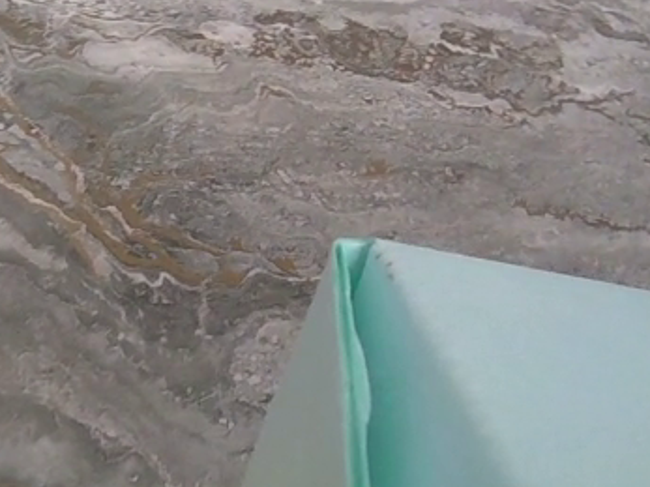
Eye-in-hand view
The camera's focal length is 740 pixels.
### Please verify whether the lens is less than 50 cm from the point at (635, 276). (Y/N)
Y.

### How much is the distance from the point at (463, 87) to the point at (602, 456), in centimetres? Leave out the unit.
19.9

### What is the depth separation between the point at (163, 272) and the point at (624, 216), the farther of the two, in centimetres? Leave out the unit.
6.9

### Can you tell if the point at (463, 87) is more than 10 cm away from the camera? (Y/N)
Y.

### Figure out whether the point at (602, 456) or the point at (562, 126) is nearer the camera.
point at (602, 456)

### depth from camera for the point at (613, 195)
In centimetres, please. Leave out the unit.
24.9

